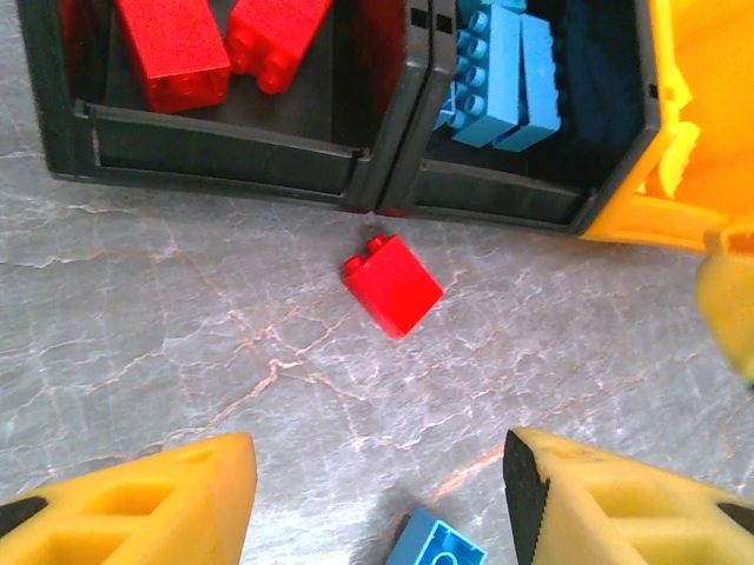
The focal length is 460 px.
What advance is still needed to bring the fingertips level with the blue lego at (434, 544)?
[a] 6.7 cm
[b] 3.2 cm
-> a
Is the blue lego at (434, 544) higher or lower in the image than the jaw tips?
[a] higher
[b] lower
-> b
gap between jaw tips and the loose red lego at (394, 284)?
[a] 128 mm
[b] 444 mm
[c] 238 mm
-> a
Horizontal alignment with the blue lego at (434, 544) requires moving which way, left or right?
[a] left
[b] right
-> b
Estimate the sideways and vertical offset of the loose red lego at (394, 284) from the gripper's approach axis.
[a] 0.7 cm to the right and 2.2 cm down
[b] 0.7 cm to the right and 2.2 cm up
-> a
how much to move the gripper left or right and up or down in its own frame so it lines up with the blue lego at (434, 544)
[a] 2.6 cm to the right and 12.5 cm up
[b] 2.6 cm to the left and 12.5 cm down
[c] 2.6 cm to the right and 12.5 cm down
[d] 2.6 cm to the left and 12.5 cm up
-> c
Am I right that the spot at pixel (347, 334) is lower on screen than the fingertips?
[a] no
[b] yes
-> a
